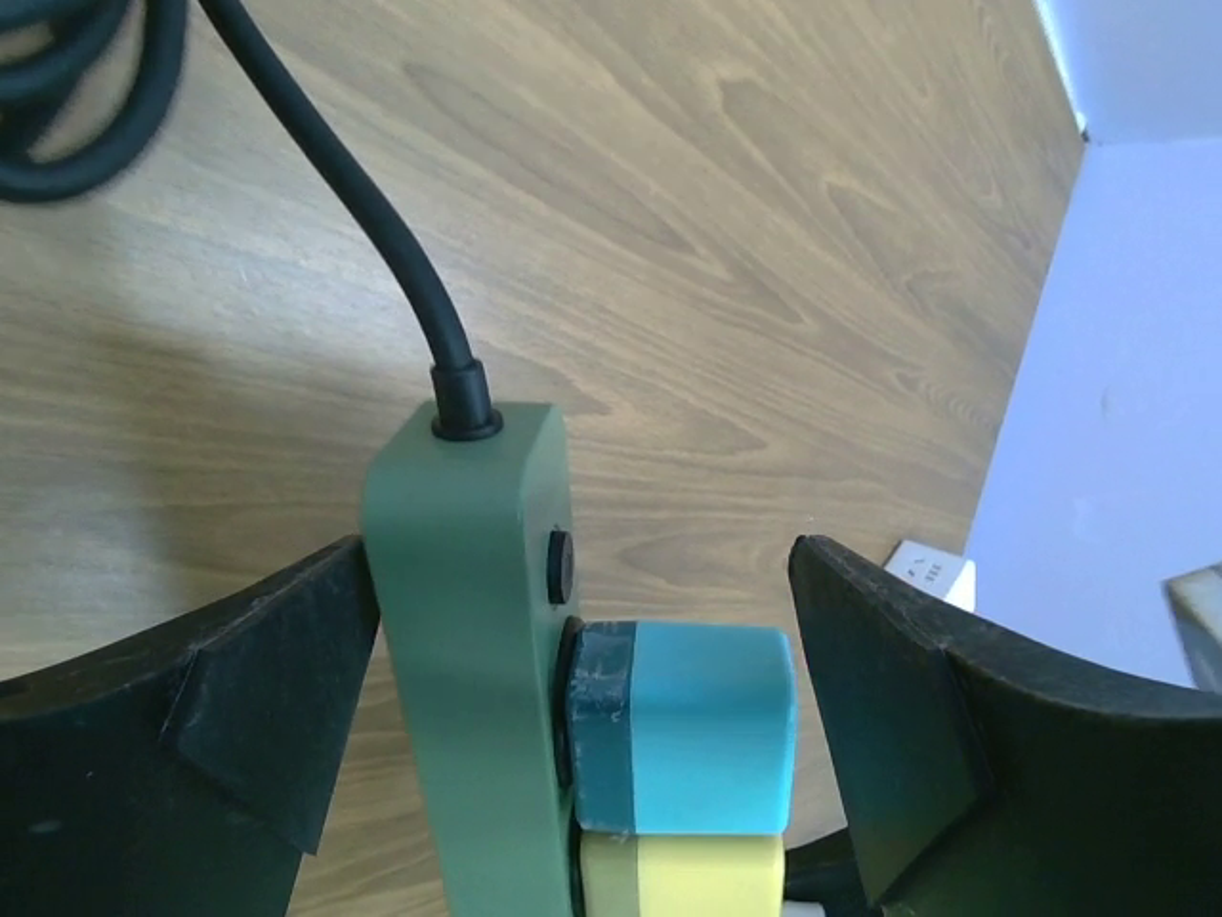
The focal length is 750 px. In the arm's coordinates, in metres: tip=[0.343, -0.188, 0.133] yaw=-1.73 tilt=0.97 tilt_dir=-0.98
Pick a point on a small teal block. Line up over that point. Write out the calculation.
Small teal block: at (680, 707)
Going straight down, the gripper lands at: (313, 447)
Gap right in the image ≈ 0.001 m
Gap up in the image ≈ -0.025 m
Image right, in the arm's axes = (cos(yaw), sin(yaw)) = (cos(-1.73), sin(-1.73)) = (-0.159, -0.987)
Image up, in the arm's axes = (-sin(yaw), cos(yaw)) = (0.987, -0.159)
Move = gap right × image right + gap up × image up = 0.001 × (-0.159, -0.987) + (-0.025) × (0.987, -0.159) = (-0.025, 0.003) m
Target = tip + move = (0.343, -0.188) + (-0.025, 0.003) = (0.318, -0.185) m
Distance to move = √((-0.025)² + 0.003²) = 0.025 m
Lined up already (within 0.02 m)? 0.025 ≥ 0.02, so no
